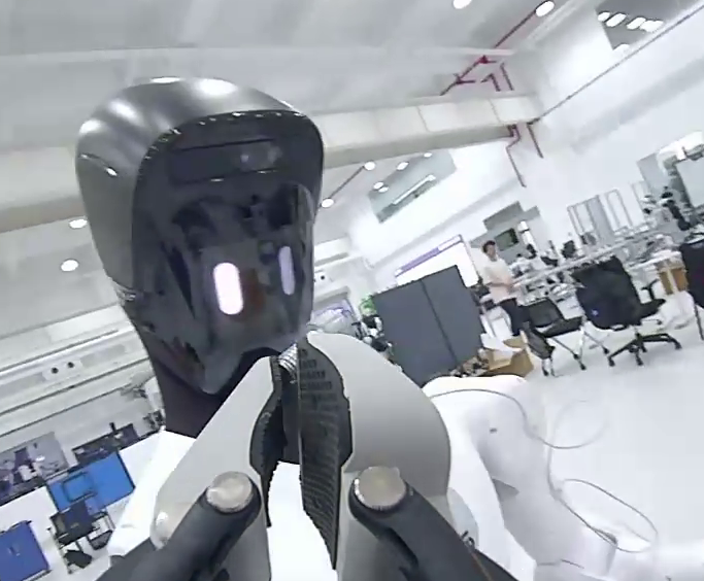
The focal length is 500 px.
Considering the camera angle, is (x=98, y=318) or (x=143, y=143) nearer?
(x=143, y=143)

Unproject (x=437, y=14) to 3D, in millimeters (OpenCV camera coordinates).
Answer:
(965, -3269, 6433)

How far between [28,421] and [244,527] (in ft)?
21.751

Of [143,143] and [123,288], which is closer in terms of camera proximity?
[143,143]

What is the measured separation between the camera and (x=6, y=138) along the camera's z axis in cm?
506.9

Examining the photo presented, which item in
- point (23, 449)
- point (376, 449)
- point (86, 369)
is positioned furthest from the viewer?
point (86, 369)

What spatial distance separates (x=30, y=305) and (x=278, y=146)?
6.880m

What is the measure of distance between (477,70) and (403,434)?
27.854ft

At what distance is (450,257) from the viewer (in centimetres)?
686.1

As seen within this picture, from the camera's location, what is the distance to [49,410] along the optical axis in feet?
17.914

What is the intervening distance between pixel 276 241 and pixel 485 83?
8.303 m

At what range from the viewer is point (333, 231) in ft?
23.017

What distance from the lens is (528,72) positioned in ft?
25.133

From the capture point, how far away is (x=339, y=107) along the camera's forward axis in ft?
23.094

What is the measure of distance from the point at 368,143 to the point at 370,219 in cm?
108.8

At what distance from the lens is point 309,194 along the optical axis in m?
0.379

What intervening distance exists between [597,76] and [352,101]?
3231 mm

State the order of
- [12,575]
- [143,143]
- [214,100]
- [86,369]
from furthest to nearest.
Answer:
1. [86,369]
2. [12,575]
3. [214,100]
4. [143,143]

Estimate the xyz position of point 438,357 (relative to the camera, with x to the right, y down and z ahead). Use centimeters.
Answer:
(72.5, 61.9, 449.2)

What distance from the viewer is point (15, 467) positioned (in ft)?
16.803

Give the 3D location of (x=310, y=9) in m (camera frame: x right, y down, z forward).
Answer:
(-0.483, -2.906, 5.586)

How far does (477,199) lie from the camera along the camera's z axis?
7174 mm

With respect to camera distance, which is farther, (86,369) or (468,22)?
(468,22)
